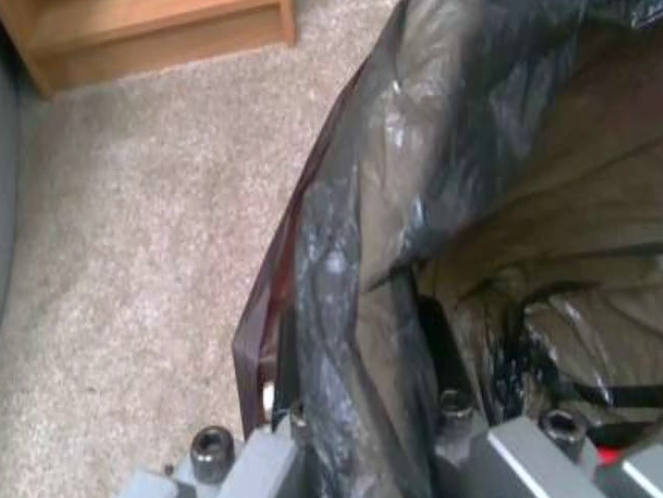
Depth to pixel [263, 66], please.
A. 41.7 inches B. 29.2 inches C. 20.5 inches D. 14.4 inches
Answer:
B
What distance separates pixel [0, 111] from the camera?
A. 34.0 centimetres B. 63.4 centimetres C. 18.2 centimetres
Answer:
B
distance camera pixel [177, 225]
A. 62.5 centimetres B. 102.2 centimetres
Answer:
A
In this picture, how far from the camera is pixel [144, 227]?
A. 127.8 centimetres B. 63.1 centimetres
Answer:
B
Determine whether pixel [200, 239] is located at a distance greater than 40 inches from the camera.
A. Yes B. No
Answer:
B
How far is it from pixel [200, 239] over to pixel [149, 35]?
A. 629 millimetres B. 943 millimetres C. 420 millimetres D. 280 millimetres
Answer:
D
